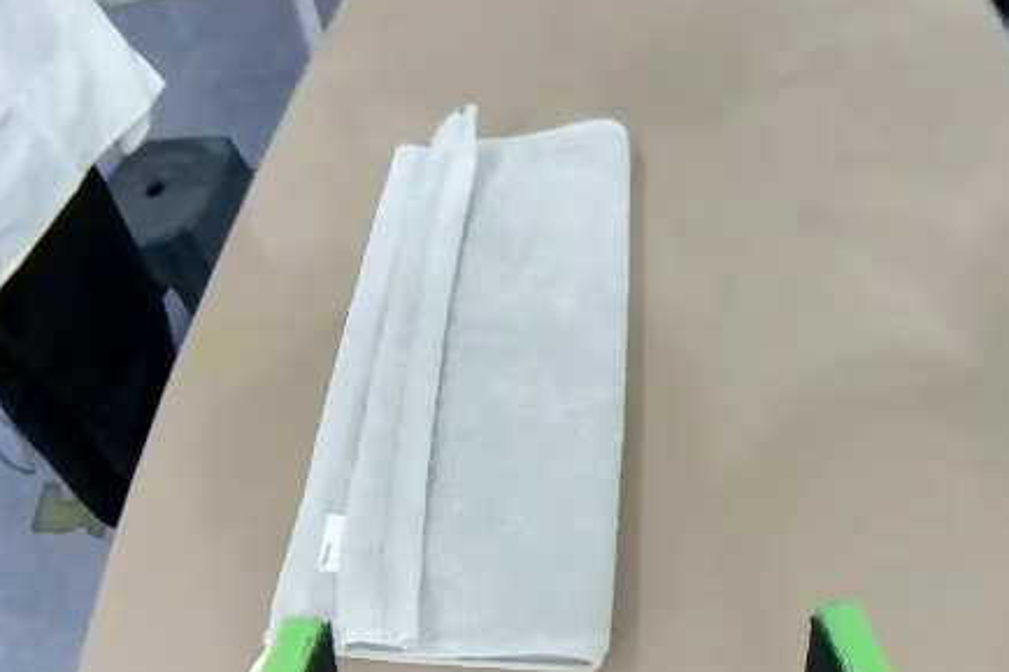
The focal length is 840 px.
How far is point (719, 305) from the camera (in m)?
0.47
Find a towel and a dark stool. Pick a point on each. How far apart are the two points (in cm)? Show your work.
Towel: pixel (452, 542), depth ≈ 40.3 cm
Dark stool: pixel (180, 189), depth ≈ 129.5 cm
Gap across the image ≈ 74.3 cm
Depth gap = 129.5 - 40.3 = 89.2 cm
Distance = sqrt(gap across the image^2 + depth gap^2) = sqrt(74.3^2 + 89.2^2) = 116.1 cm
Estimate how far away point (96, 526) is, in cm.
142.7
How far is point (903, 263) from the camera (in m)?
0.48
